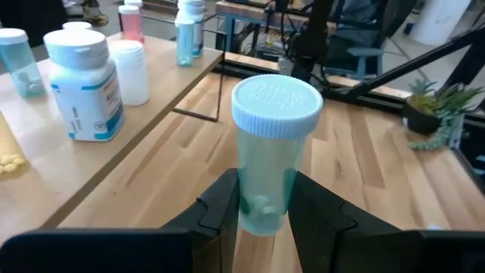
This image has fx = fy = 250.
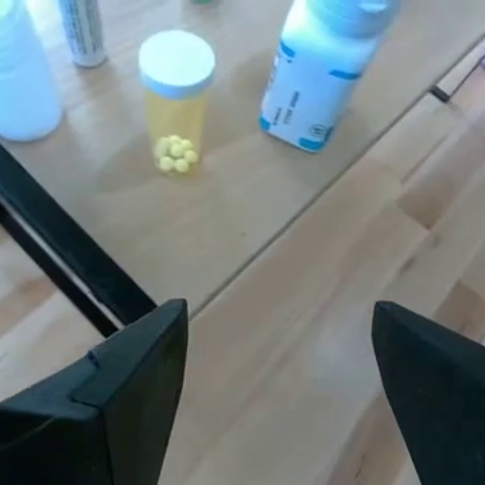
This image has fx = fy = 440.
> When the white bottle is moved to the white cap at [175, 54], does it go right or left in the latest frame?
left
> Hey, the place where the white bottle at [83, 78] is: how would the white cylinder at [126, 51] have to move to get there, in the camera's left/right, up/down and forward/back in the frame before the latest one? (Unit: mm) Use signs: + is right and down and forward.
(-5, 39, -56)
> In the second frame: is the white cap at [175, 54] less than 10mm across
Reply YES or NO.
NO.
